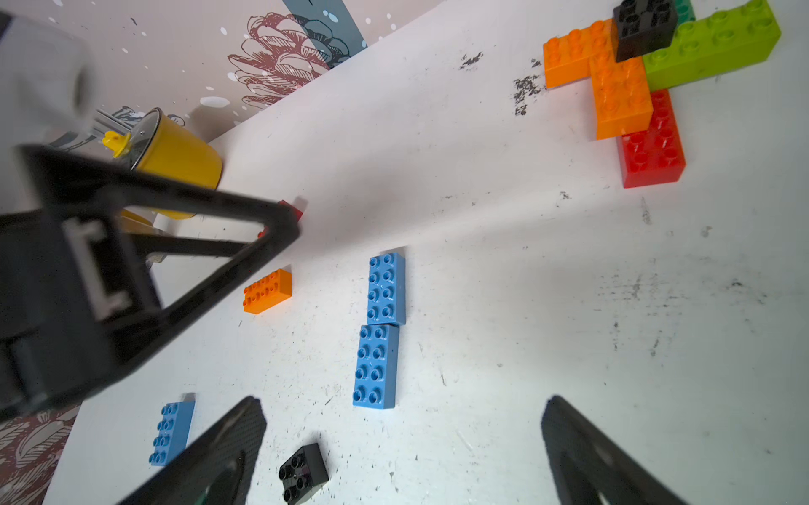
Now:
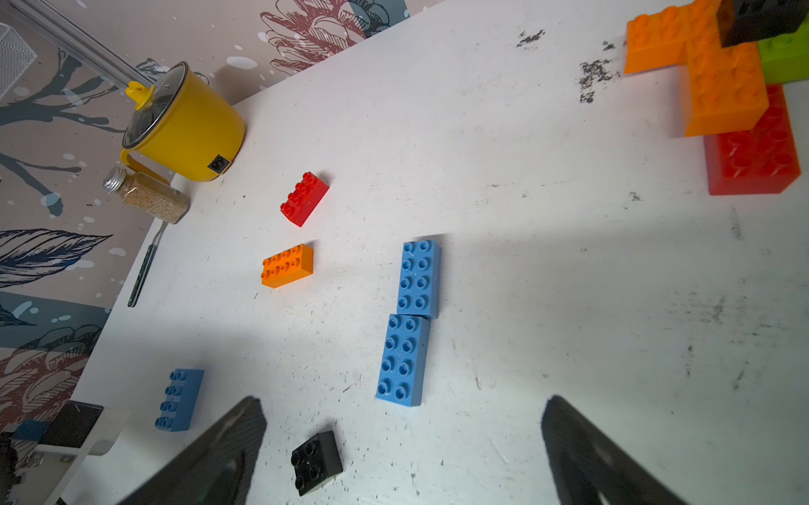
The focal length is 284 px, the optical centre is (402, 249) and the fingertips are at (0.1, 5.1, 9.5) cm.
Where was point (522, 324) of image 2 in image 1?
[477, 320]
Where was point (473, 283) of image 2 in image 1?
[434, 288]
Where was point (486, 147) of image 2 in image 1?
[439, 162]
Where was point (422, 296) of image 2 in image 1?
[388, 305]
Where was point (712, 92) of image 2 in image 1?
[611, 101]
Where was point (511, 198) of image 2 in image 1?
[463, 207]
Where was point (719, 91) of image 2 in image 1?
[615, 100]
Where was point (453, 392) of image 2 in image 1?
[422, 391]
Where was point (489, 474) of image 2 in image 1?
[457, 462]
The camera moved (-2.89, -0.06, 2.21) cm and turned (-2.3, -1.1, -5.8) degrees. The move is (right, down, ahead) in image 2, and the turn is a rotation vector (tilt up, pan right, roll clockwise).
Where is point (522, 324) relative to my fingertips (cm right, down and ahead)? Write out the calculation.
Same point in image 1: (477, 320)
Lens distortion: small
Without the rotation = (477, 320) rotated by (2.3, 1.1, 5.8) degrees = (475, 316)
Parallax in x = 475 - 522 = -47 px
Pixels from centre = 475 - 402 = 73 px
Depth = (focal length * move right - pixels from centre * move ahead) / parallax = (284 * (-2.89) - 73 * 2.21) / (-47) = (-820.76 - 161.33) / (-47) = -982.09 / (-47) = 20.9 cm
Right of the camera: about 8.8 cm
Down from the camera: about 5.1 cm
From the fingertips = (right, down, depth) - fingertips = (8.8, 5.1, 20.9) - (0.1, 5.1, 9.5) = (8.7, 0.0, 11.4) cm
Would the fingertips close on that exact spot? no
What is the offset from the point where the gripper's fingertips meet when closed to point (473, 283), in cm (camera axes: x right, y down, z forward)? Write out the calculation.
Same point in image 1: (434, 288)
Lens distortion: small
Without the rotation = (434, 288) rotated by (2.3, 1.1, 5.8) degrees = (436, 280)
Parallax in x = 436 - 473 = -37 px
Pixels from centre = 436 - 402 = 34 px
Depth = (focal length * move right - pixels from centre * move ahead) / parallax = (284 * (-2.89) - 34 * 2.21) / (-37) = (-820.76 - 75.14) / (-37) = -895.9 / (-37) = 24.2 cm
Right of the camera: about 6.1 cm
Down from the camera: about 2.7 cm
From the fingertips = (right, down, depth) - fingertips = (6.1, 2.7, 24.2) - (0.1, 5.1, 9.5) = (6.0, -2.4, 14.7) cm
Would the fingertips close on that exact spot? no
